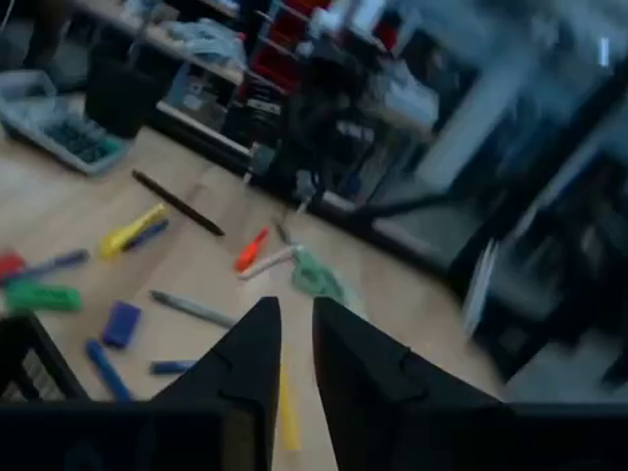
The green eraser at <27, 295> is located 26 cm from the end effector's fingertips.
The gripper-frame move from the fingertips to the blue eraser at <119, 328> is 12 cm left, 11 cm down and 18 cm forward.
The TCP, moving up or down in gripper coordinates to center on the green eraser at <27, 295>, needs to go 8 cm down.
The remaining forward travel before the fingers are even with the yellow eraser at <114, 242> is 27 cm.
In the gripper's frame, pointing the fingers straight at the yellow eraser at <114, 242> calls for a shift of 14 cm left and 8 cm down.
